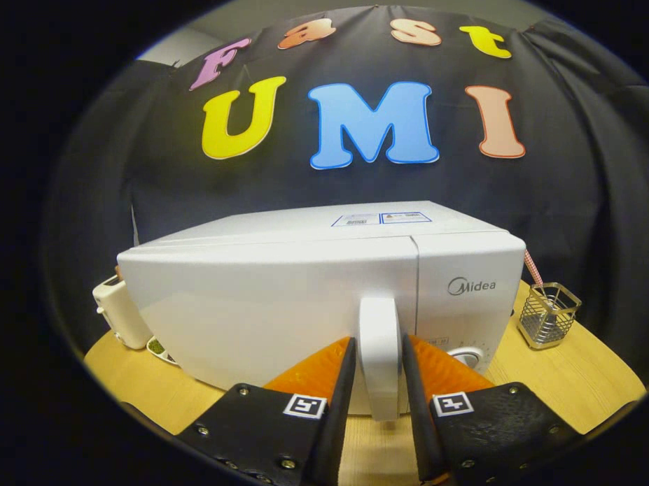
How far away from the viewer does the spot at pixel (545, 235) sit?
Answer: 0.408 m
Distance from camera: which is greater, the microwave at (262, 303) or the control panel at (468, 296)?
Answer: the microwave
Distance of the spot at pixel (447, 123) from the lens?
Answer: 0.448 m
From this vantage point, how far off is the knob at (468, 356)?
Answer: 0.125 m
